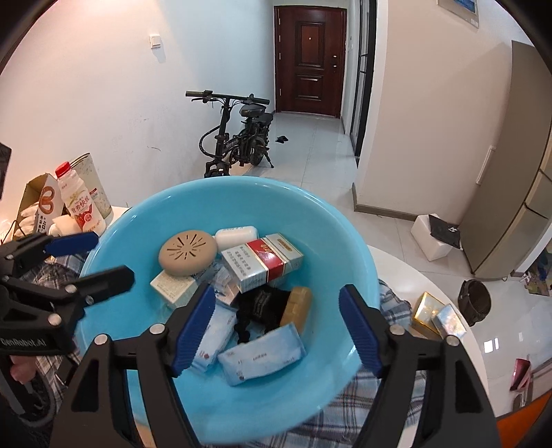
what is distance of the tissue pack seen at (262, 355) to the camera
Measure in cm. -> 18.5 centimeters
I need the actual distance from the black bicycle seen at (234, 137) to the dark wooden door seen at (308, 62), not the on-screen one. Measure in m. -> 2.715 meters
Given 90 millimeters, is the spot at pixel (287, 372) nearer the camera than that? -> nope
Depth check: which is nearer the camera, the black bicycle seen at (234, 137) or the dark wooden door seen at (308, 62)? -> the black bicycle
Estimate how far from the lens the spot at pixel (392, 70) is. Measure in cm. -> 77.1 centimeters
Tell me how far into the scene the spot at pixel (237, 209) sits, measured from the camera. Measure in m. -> 0.296 meters
